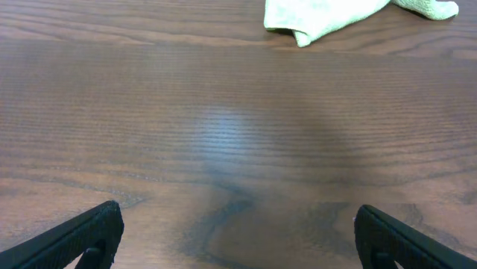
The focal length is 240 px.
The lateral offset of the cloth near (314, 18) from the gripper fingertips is 9.1 centimeters to the right.
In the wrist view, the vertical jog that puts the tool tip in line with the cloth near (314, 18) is 7.7 centimeters up.
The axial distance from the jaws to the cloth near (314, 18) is 24.5 centimeters.
